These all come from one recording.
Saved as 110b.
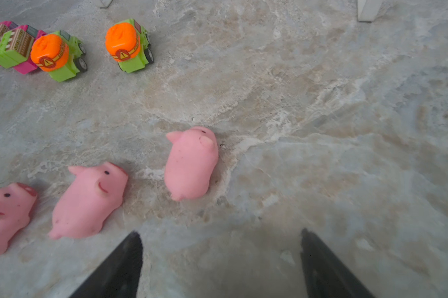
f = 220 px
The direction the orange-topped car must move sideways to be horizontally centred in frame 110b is right.
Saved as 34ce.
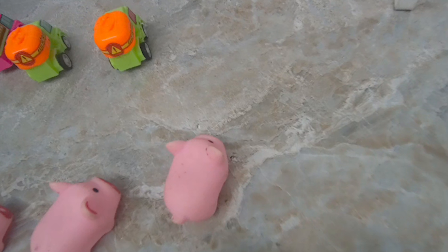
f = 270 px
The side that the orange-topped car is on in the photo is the left.
